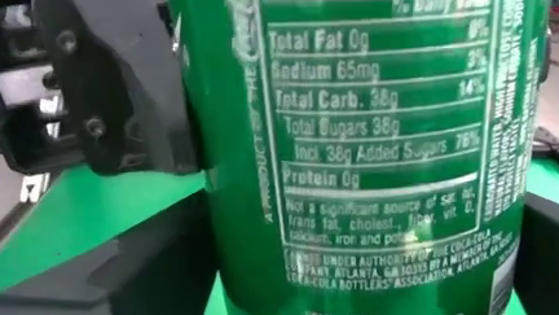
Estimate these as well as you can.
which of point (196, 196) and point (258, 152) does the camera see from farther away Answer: point (196, 196)
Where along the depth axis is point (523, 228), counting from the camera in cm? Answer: 8.6 cm
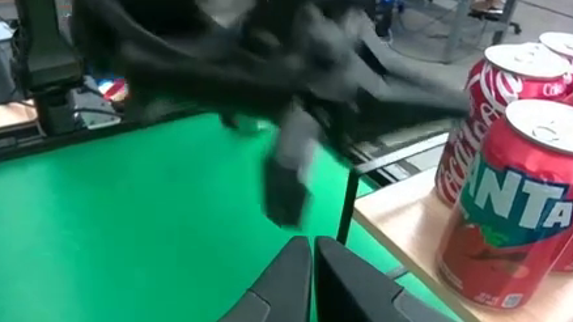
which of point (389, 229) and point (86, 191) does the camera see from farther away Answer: point (86, 191)
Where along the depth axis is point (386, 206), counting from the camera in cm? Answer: 34.9 cm
